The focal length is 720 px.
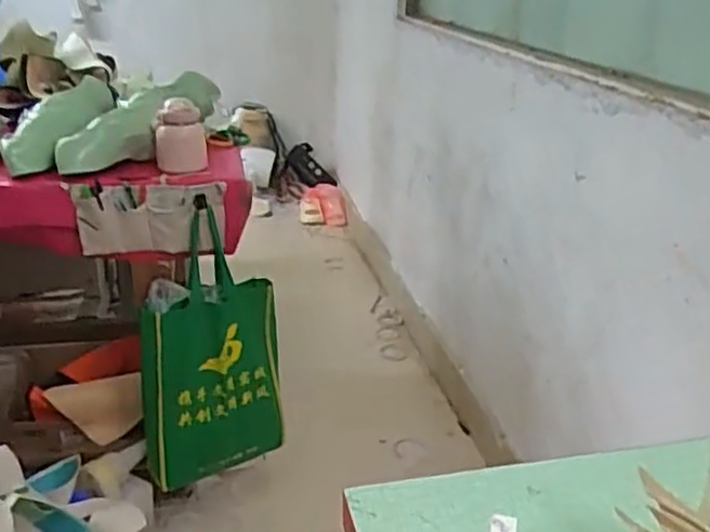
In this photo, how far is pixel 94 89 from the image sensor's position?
5.565ft

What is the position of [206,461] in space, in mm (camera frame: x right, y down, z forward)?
(-310, 407, 1495)

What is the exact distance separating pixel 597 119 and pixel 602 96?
0.195 feet

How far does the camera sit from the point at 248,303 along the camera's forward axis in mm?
1466

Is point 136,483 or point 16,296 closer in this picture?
point 136,483

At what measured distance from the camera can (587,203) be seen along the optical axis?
137.7 centimetres

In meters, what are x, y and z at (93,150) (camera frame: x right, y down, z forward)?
(-0.466, -0.205, 1.278)

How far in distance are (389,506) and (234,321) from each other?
3.003 ft

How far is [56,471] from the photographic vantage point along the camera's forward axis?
133.0 cm

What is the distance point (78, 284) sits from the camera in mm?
2319

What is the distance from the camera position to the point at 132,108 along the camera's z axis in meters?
1.432

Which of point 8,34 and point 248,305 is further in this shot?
point 8,34

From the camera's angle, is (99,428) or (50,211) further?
(99,428)

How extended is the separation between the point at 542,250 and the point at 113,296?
1.410 metres

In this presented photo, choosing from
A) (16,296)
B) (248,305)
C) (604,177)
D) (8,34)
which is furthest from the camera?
(16,296)

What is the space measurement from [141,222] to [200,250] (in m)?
0.128

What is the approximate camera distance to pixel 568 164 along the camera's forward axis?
4.537 ft

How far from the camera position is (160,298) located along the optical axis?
1.396 meters

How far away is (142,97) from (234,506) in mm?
909

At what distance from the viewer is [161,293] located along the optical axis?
1394 millimetres

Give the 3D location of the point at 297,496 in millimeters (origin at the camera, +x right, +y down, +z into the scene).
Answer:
(-130, 518, 1607)

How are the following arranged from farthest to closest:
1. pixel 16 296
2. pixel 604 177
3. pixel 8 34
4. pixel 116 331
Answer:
pixel 16 296
pixel 116 331
pixel 8 34
pixel 604 177

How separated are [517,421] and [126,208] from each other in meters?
1.025
